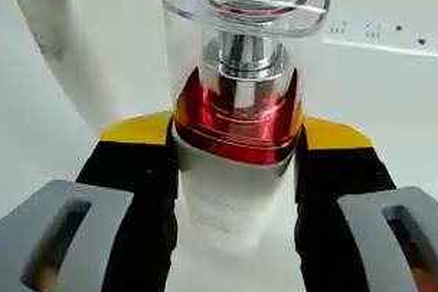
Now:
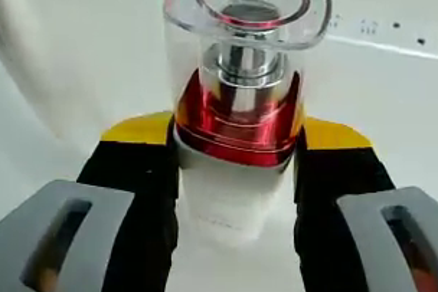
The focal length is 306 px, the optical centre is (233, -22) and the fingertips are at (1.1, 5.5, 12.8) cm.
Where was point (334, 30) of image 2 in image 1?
[340, 36]
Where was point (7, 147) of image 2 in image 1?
[45, 159]
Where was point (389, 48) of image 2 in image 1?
[392, 49]
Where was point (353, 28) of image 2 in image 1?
[358, 32]
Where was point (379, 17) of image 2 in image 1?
[382, 21]
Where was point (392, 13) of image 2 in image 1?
[394, 16]
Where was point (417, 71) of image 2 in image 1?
[417, 70]
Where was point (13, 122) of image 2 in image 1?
[49, 136]
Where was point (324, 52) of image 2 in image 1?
[327, 52]
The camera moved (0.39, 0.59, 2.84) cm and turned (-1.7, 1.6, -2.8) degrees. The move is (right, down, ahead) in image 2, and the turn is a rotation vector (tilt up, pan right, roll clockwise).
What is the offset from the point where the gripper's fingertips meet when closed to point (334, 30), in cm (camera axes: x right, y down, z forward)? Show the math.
Same point in image 1: (340, 36)
Lens distortion: small
Corrected for the turn = (340, 36) rotated by (1.7, -1.6, 2.8) degrees = (327, 31)
Parallax in x = 327 − 334 = -7 px, too small to triangulate
Depth by eye ≈ 29.5 cm
Right of the camera ≈ 10.3 cm
Down from the camera ≈ 5.4 cm
Offset = (right, down, depth) − fingertips = (10.3, 5.4, 29.5) − (1.1, 5.5, 12.8) = (9.2, -0.1, 16.7) cm
Between the fingers? no
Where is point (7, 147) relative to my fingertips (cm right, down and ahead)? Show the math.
Same point in image 1: (45, 159)
Lens distortion: too large to triangulate
Depth by eye ≈ 17.9 cm
Right of the camera ≈ -19.5 cm
Down from the camera ≈ 14.7 cm
Offset = (right, down, depth) − fingertips = (-19.5, 14.7, 17.9) − (1.1, 5.5, 12.8) = (-20.6, 9.2, 5.1) cm
Between the fingers? no
